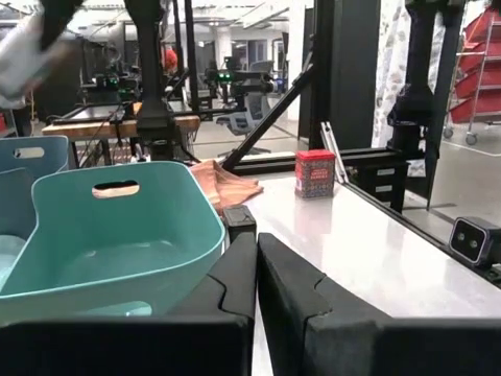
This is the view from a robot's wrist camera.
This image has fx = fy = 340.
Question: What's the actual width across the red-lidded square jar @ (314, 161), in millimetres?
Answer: 73 millimetres.

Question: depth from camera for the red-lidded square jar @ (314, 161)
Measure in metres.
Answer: 0.612 metres.

